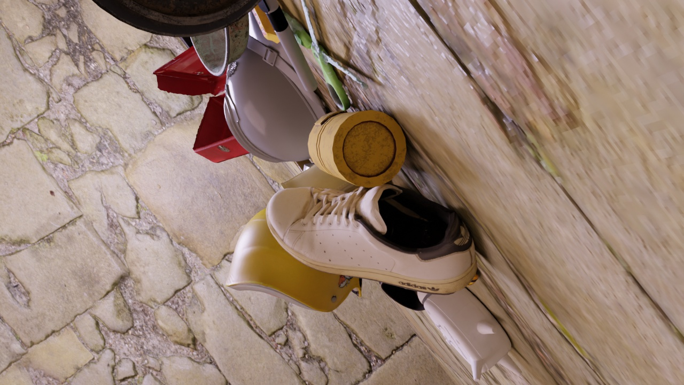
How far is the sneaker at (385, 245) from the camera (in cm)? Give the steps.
Opposite edges: (266, 209), (475, 253)
Physical size parallel to the image plane ≈ 21.9 cm
Size in pixels = sqrt((475 - 266)^2 + (253 - 209)^2) = 214 px
Focal length ≈ 490 px
Distance = focal length * physical size / size in pixels = 490 * 21.9 / 214 = 50.1 cm
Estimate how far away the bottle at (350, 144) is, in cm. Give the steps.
Opposite edges: (307, 147), (406, 147)
Physical size parallel to the image plane ≈ 10.3 cm
Size in pixels = 406 - 307 = 99 px
Distance = focal length * physical size / size in pixels = 490 * 10.3 / 99 = 51.0 cm
